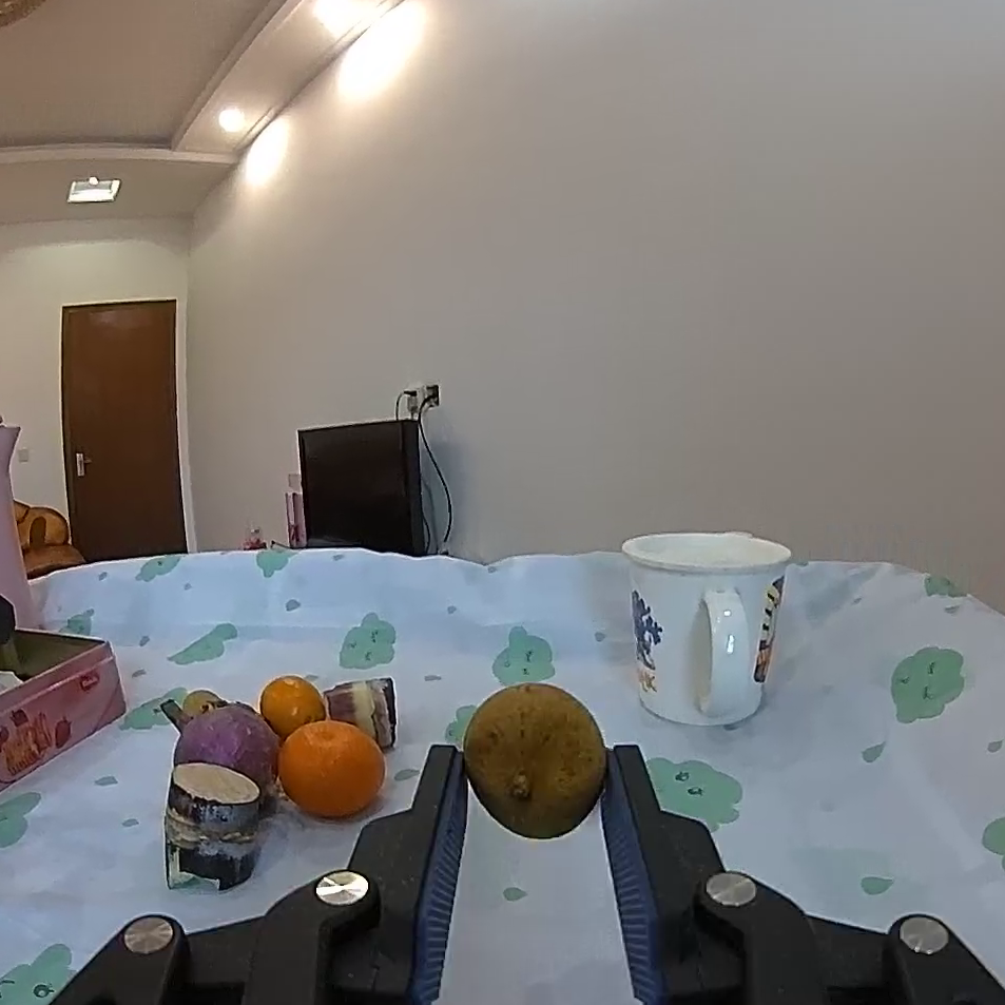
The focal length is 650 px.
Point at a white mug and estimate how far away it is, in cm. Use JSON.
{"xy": [706, 592], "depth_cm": 32.7}
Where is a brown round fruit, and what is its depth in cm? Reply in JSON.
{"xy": [529, 745], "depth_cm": 11.2}
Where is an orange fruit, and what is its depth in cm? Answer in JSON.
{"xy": [330, 768], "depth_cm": 26.1}
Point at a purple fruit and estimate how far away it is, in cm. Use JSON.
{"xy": [231, 735], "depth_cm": 25.4}
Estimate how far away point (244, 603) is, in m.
0.522
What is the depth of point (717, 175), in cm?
116.5
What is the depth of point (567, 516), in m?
1.674
